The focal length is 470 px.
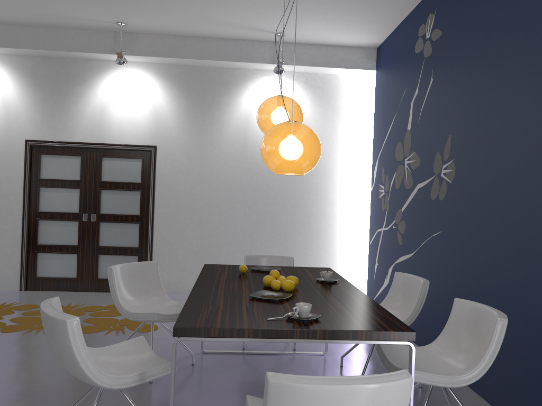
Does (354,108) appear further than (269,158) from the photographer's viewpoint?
Yes

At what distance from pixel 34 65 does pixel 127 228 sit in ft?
8.31

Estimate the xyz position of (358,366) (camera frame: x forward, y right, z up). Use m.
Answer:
(3.96, 0.74, -1.38)

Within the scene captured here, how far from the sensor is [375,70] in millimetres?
6417

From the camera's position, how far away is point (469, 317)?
282cm

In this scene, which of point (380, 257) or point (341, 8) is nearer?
point (341, 8)

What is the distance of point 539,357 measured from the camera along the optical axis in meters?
2.78

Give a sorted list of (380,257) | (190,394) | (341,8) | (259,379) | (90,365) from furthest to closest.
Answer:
(380,257) > (341,8) > (259,379) > (190,394) > (90,365)

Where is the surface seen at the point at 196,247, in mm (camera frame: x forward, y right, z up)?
(6557, -1039, -625)

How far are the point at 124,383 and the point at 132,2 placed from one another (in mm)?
4347

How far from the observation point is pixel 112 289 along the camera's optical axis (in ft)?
11.9

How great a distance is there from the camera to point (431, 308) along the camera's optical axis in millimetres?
4329

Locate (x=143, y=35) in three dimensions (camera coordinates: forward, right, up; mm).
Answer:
(6186, -1678, 2215)

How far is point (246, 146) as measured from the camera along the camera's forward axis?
21.6ft

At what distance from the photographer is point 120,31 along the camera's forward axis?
5.85 meters

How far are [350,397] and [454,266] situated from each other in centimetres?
273

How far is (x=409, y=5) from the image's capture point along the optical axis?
4992mm

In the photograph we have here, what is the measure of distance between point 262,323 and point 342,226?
181 inches

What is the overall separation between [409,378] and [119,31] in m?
5.92

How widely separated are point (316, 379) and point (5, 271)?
6.16 meters

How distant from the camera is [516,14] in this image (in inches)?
124

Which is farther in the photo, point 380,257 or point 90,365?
point 380,257

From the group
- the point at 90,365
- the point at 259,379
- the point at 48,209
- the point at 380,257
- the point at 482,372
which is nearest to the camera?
the point at 90,365
